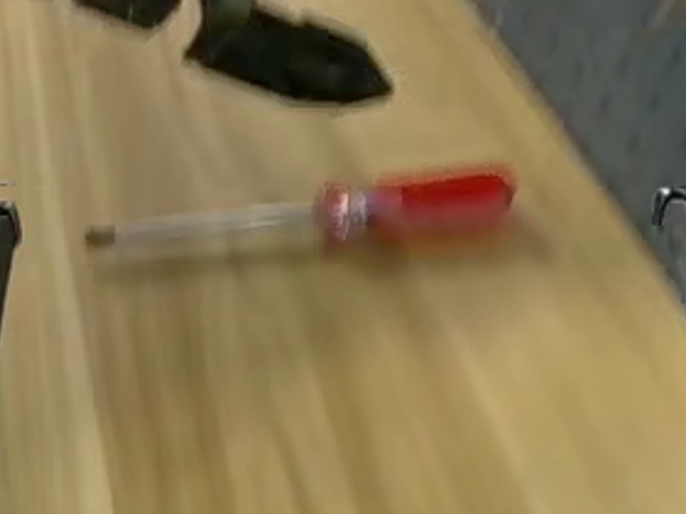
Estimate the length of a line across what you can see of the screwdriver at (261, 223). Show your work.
Real size ≈ 17.4 cm
Edge pixels: (86, 243), (513, 196)
Size in the image = √((513 − 86)² + (243 − 196)²) = 430 px
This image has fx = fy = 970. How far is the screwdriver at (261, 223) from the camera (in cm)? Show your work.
Distance = focal length × real size / size in the image = 970 × 17.4 / 430 = 39.3 cm
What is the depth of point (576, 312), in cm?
37.0
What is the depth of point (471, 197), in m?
0.396
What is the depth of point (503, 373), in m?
0.349
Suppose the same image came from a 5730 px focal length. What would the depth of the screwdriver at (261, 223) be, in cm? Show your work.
Distance = focal length × real size / size in the image = 5730 × 17.4 / 430 = 231.9 cm
